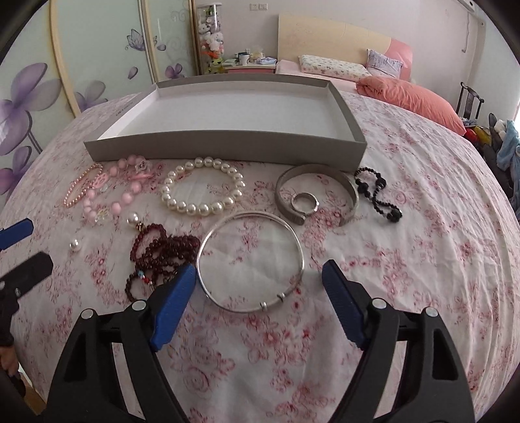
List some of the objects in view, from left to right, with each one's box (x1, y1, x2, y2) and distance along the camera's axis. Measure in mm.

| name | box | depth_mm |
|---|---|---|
| pink bead bracelet | [83, 155, 153, 223] | 169 |
| dark red bead bracelet | [125, 224, 200, 302] | 122 |
| white pearl bracelet | [161, 157, 246, 216] | 149 |
| white patterned pillow | [299, 55, 371, 82] | 1298 |
| black bead bracelet | [354, 167, 402, 223] | 135 |
| white patterned pillow | [367, 49, 404, 79] | 1306 |

